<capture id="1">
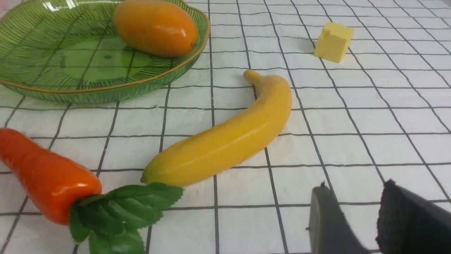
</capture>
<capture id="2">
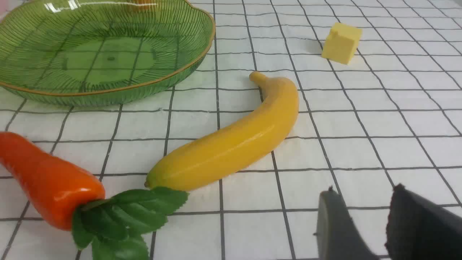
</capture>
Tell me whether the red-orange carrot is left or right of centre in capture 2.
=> left
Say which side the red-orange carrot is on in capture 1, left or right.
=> left
